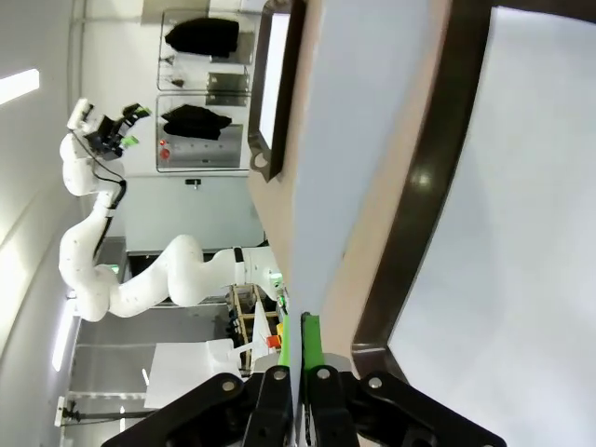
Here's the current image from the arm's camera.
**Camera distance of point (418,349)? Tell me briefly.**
Point (418,349) appears at a camera distance of 0.9 feet.

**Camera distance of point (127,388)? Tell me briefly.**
Point (127,388) appears at a camera distance of 10.0 feet.

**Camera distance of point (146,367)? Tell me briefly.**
Point (146,367) appears at a camera distance of 11.1 feet.

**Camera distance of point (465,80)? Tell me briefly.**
Point (465,80) appears at a camera distance of 0.6 feet.

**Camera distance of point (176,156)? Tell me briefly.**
Point (176,156) appears at a camera distance of 14.2 feet.

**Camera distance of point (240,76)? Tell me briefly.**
Point (240,76) appears at a camera distance of 12.8 feet.

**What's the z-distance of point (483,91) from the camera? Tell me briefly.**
Point (483,91) has a depth from the camera of 0.6 feet.

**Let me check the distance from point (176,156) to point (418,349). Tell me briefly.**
The vector from point (176,156) to point (418,349) has a length of 15.0 feet.

